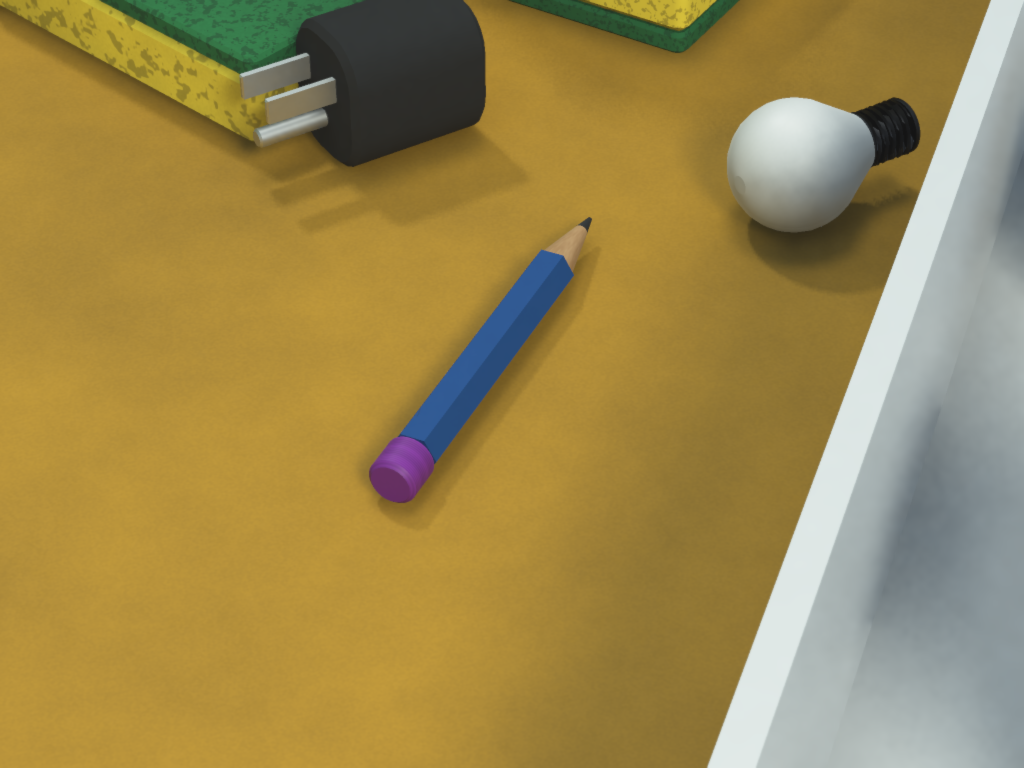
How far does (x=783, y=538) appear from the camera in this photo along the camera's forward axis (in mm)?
502

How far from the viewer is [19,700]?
46.7cm

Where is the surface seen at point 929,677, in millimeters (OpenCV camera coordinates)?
(78, 55, 468)

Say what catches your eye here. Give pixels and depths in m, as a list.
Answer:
- bulb (812, 158): 0.562 m

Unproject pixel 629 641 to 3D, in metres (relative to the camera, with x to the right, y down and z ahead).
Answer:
(0.023, 0.049, 0.479)

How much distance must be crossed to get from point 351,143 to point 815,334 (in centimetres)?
12.1

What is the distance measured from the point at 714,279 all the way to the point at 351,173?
9.5 cm

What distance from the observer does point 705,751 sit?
0.457 metres

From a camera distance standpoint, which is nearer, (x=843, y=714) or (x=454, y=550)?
(x=843, y=714)

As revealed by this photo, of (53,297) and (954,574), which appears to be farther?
(53,297)

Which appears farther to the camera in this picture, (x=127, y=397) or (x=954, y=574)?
(x=127, y=397)

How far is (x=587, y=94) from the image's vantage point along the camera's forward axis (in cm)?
62.9

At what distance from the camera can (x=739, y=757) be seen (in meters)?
0.356

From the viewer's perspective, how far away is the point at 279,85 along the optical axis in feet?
1.952

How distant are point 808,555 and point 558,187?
0.224 m

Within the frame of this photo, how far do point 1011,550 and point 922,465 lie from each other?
0.095 feet

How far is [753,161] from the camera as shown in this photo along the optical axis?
0.566 metres

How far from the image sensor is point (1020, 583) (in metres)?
0.487
